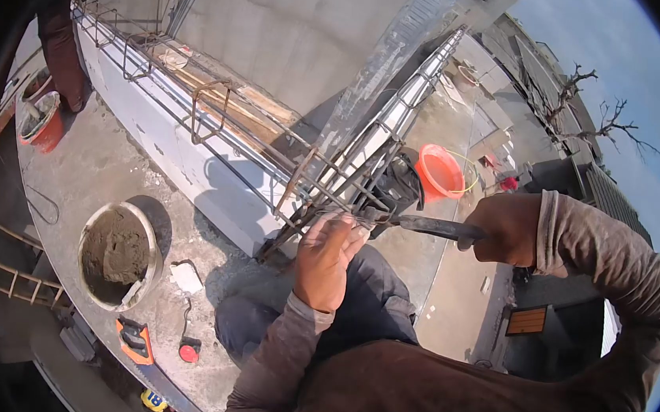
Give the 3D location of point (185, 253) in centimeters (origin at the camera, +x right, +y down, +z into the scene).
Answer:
(-46.2, 14.6, 66.6)

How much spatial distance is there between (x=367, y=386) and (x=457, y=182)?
1.113m

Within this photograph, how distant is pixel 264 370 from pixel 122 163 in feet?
2.828

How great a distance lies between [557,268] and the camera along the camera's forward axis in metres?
0.145

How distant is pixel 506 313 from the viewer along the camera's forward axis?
5124mm

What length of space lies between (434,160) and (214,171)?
1.034 m

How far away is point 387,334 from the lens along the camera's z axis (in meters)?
0.503

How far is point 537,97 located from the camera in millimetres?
6346

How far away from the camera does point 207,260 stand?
0.690 m

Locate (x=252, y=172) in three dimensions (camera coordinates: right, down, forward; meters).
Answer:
(-0.132, -0.059, 0.400)

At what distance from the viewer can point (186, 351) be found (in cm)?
53.0

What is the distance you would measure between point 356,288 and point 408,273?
0.444 meters

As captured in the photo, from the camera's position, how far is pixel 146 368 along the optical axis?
457 millimetres

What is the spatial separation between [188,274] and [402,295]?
0.621 metres

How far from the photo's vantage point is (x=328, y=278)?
27.9cm

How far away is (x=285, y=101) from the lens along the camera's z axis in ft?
14.652

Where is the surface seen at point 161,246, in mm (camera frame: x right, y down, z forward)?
(-542, 120, 632)

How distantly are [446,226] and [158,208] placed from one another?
33.10 inches
